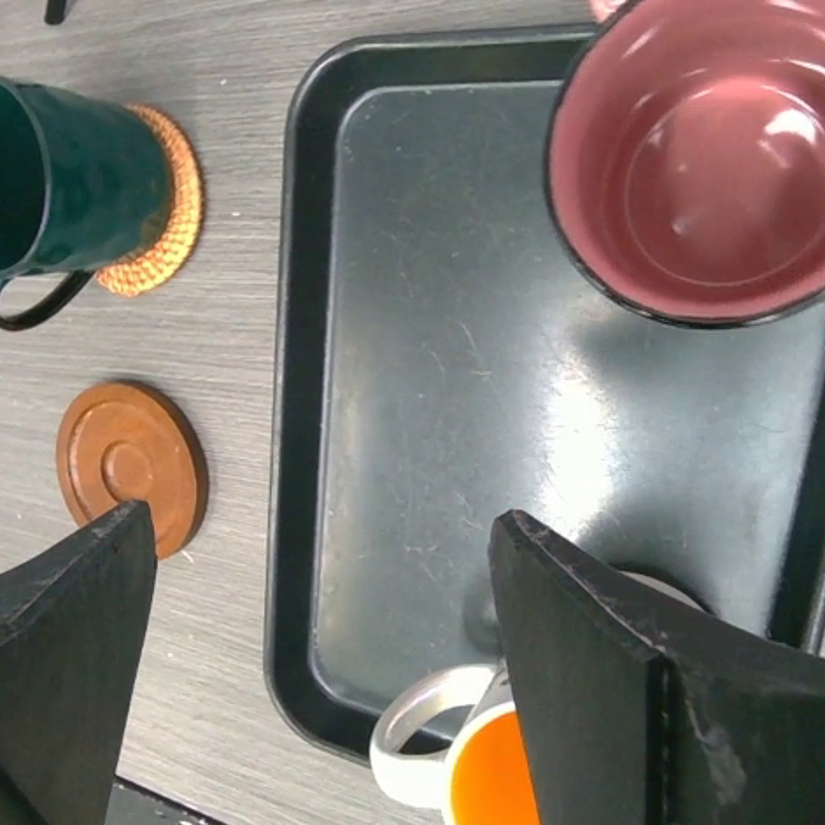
<question>Should the TCP slide left or right to align with the pink cup? Reply in plain English.</question>
<answer>To grasp the pink cup, the jaws have to slide right.</answer>
<question>How far must you still advance to be level with the pink cup? Reply in plain English.</question>
<answer>Along the gripper's pointing direction, the pink cup lies ahead of the fingertips by 17.9 centimeters.</answer>
<question>For alignment with the black metal tray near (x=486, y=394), would you move the gripper left or right? Reply in plain English.</question>
<answer>To bring the tool in line with the black metal tray, nudge it right.</answer>
<question>How far in front of the tool tip does the black metal tray sit along the gripper's axis, ignoring sideways offset? Reply in plain English.</question>
<answer>The axial distance from the jaws to the black metal tray is 15.0 centimeters.</answer>
